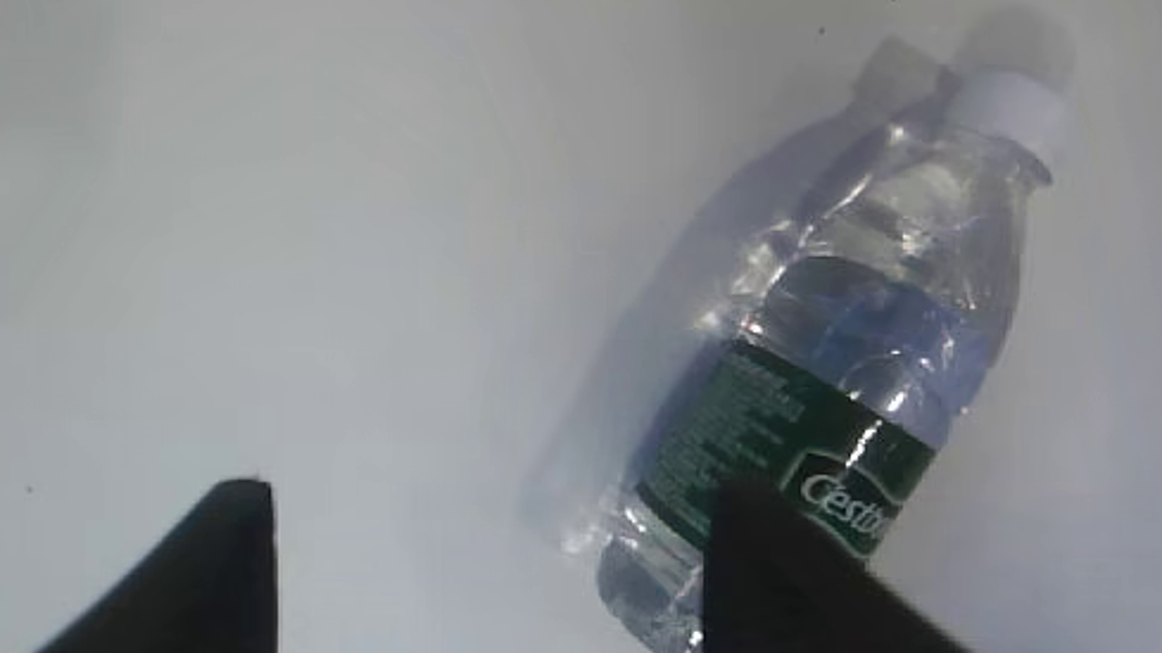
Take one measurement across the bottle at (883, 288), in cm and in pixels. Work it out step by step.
Physical size ≈ 17.7 cm
Opposite edges: (649, 646), (1022, 76)
Size in the image = √((1022 - 649)² + (646 - 76)²) = 681 px
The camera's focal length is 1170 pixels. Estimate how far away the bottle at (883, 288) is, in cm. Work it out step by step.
Depth = focal length · physical size / size in the image = 1170 · 17.7 / 681 = 30.4 cm
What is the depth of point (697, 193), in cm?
34.7
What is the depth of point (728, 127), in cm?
34.6
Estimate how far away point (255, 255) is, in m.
0.353
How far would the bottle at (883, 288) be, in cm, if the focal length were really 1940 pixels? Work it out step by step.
Depth = focal length · physical size / size in the image = 1940 · 17.7 / 681 = 50.4 cm
